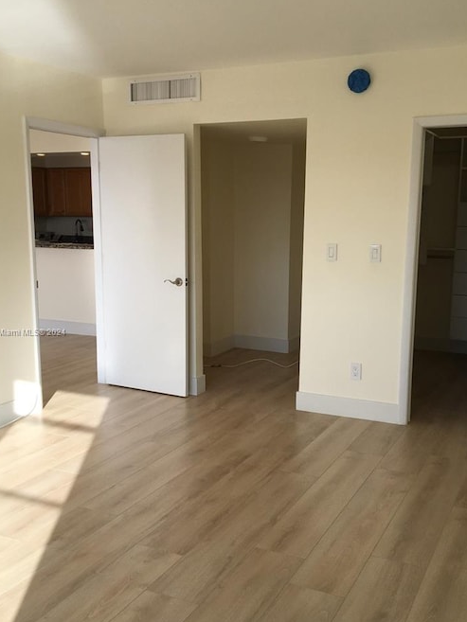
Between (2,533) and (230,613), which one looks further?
(2,533)

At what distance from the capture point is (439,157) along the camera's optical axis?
6.80m

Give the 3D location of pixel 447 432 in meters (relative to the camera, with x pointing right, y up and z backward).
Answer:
(1.46, -0.82, -4.32)

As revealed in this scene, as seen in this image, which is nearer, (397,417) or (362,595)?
(362,595)

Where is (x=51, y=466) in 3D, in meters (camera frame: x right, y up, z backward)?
(-1.06, -0.91, -3.74)

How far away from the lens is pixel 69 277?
7460 mm

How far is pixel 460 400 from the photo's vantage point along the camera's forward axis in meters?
5.01

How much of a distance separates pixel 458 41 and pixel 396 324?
1.79m

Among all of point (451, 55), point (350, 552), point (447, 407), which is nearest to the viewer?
point (350, 552)

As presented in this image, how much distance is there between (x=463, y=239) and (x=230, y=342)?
8.75 feet

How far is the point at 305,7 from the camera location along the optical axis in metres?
3.26

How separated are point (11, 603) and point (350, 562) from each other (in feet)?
4.51

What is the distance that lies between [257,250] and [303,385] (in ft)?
7.78

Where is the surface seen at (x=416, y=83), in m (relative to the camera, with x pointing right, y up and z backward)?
(1.17, 1.45, -4.14)

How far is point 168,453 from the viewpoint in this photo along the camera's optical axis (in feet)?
13.0

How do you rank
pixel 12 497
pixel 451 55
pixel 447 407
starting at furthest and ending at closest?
pixel 447 407, pixel 451 55, pixel 12 497

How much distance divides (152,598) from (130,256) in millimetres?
3141

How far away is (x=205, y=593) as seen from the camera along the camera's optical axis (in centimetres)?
249

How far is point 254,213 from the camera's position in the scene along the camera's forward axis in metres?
6.77

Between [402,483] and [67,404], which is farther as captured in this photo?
[67,404]

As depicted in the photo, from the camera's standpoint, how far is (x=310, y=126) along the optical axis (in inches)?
176

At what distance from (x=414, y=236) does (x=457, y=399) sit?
5.05 ft

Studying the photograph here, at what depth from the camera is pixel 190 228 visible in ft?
16.4
